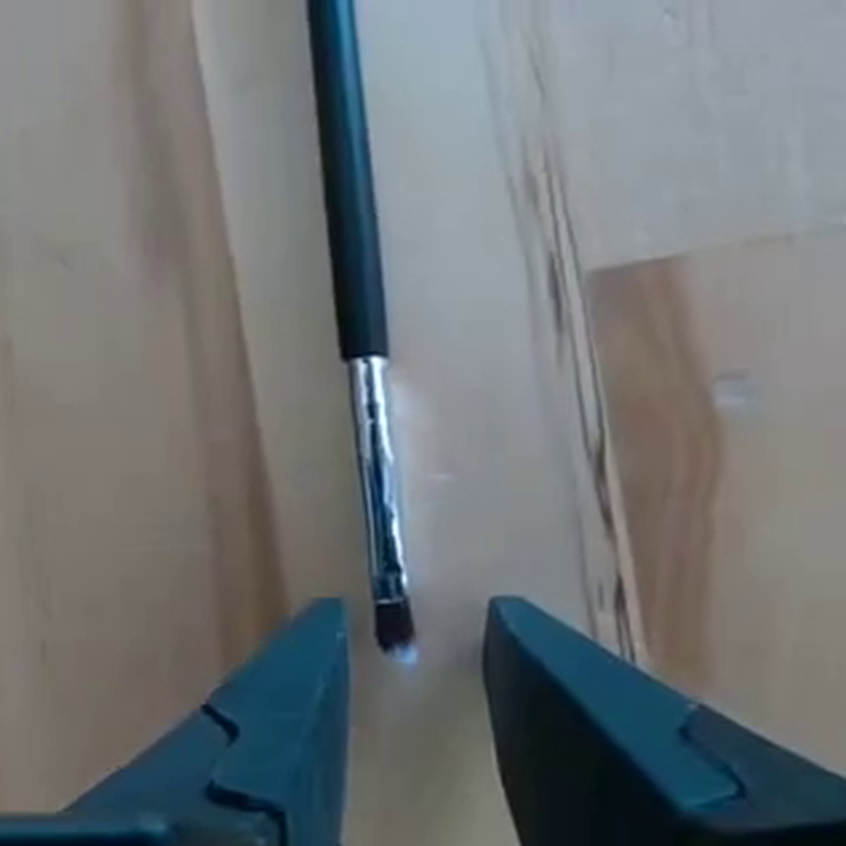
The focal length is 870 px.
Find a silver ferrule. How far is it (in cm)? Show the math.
Position in the image: (377, 471)
Edges: (367, 357), (392, 599)
Size in the image = sqrt((392 - 367)^2 + (599 - 357)^2) = 243 px
Physical size ≈ 2.8 cm
Distance = focal length * physical size / size in the image = 870 * 2.8 / 243 = 10.0 cm
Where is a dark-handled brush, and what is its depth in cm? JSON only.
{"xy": [348, 174], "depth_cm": 9.9}
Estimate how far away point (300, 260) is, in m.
0.102
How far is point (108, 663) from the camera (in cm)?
10.4
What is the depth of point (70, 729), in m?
0.105
